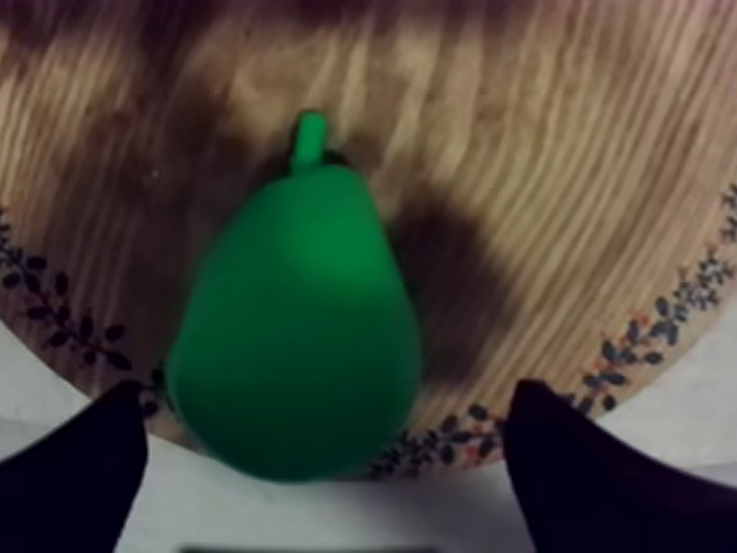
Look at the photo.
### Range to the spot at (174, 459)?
That's 0.19 metres.

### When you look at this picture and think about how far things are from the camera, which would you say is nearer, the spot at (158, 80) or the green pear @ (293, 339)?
That would be the green pear @ (293, 339).

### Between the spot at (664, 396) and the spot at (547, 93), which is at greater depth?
The spot at (664, 396) is the farther one.

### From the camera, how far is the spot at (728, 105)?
Looks like 0.15 metres.

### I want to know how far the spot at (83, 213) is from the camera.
Looks like 0.15 metres.

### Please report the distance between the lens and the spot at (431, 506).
Approximately 0.21 metres.

